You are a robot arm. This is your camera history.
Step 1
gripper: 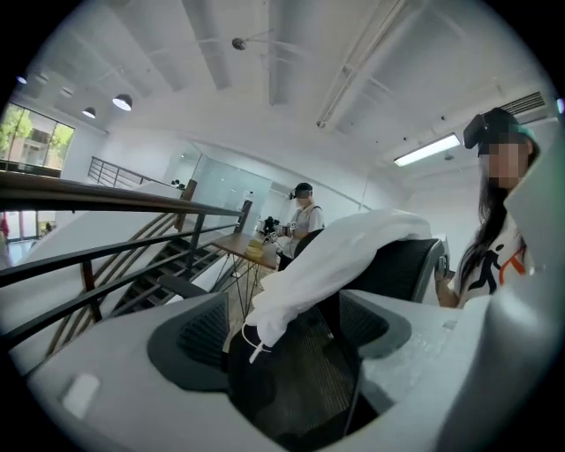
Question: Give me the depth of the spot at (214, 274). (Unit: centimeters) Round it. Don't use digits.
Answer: one hundred sixty-six centimetres

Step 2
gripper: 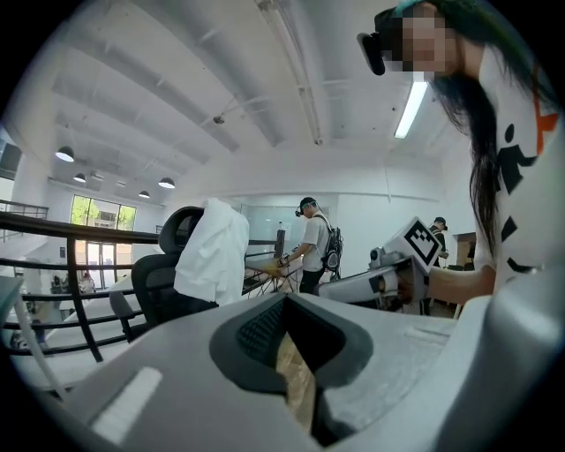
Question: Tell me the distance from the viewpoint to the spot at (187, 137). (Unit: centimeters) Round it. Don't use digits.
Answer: two hundred ninety-two centimetres

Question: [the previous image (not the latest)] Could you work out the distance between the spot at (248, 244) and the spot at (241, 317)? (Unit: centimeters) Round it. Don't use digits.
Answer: eighty-six centimetres

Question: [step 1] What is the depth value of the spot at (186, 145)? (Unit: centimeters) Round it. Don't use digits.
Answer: two hundred eighty-eight centimetres

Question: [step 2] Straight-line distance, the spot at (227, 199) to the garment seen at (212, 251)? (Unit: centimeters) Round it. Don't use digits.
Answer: four hundred forty-eight centimetres

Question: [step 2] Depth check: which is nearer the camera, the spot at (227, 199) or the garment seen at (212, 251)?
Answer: the garment seen at (212, 251)

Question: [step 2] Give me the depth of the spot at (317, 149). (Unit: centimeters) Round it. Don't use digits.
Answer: two hundred eighty-eight centimetres

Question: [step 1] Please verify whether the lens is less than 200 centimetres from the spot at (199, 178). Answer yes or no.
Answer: no

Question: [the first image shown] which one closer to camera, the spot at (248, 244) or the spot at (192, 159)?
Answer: the spot at (248, 244)

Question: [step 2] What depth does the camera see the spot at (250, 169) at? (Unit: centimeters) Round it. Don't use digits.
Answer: three hundred fifty-four centimetres

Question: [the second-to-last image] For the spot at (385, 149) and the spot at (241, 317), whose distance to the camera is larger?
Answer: the spot at (385, 149)

